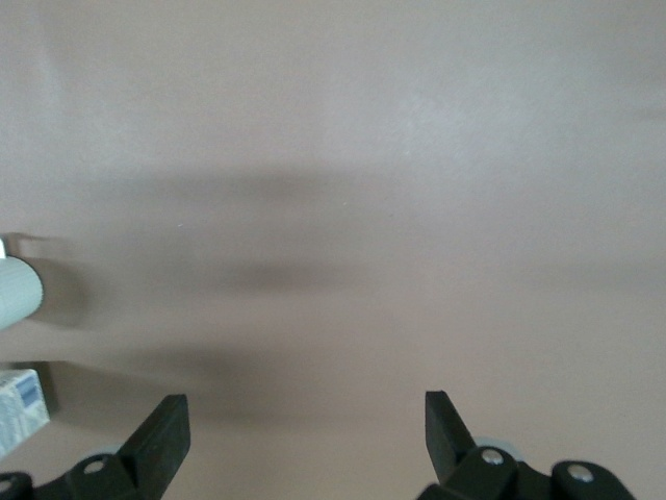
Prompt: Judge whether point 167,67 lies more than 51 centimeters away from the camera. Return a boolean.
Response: False

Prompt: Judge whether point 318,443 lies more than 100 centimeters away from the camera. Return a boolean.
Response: False

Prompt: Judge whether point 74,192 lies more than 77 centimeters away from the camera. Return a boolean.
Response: False

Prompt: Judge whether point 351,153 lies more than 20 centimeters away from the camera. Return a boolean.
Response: True

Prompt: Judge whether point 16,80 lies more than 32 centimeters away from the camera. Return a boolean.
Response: True

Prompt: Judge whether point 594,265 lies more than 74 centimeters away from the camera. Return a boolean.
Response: False

